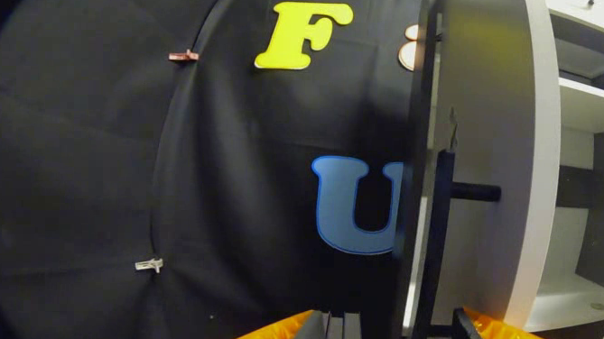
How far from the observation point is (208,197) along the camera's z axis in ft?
2.76

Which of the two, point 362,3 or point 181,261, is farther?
point 362,3

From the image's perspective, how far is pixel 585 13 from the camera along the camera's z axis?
0.903ft

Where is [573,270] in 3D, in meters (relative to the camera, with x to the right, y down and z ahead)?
(0.703, 0.320, 0.471)

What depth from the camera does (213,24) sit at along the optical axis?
2.877 feet

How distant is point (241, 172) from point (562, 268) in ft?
3.19

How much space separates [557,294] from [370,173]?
0.66 m

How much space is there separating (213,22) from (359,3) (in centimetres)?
55.4

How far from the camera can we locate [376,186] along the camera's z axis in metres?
0.87

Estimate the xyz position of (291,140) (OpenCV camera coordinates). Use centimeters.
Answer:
(-3.6, -10.1, 88.9)

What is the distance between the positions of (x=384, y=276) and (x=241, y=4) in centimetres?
122.5

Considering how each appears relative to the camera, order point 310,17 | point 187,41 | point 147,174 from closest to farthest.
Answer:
point 147,174 → point 187,41 → point 310,17

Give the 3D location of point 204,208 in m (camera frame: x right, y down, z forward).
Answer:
(-0.300, 0.127, 0.832)

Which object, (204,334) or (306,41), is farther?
(306,41)

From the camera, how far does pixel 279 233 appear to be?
0.87 m

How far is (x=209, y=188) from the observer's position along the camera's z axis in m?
0.84

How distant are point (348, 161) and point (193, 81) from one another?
577 millimetres

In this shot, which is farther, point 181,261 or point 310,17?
point 310,17

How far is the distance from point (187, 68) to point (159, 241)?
574 mm

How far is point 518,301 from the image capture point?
3.57 inches

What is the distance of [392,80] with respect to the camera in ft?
2.92

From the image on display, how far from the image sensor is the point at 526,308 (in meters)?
0.09

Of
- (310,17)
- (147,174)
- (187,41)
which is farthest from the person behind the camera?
(310,17)
